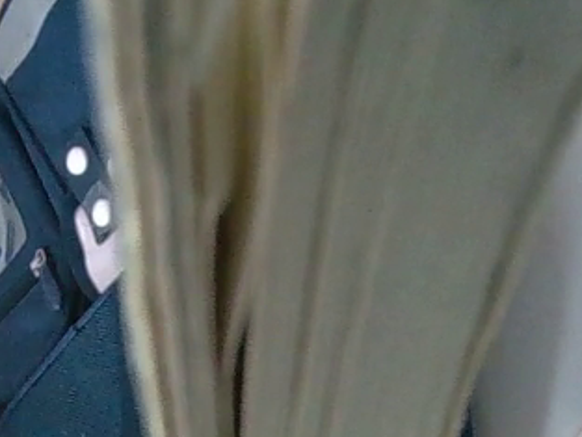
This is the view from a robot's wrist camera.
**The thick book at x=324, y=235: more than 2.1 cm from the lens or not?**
Yes.

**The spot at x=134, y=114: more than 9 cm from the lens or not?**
No.

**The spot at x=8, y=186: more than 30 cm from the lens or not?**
Yes.

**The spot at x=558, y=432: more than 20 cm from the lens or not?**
Yes.

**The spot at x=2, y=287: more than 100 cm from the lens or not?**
No.

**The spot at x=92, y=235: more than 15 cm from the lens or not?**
Yes.

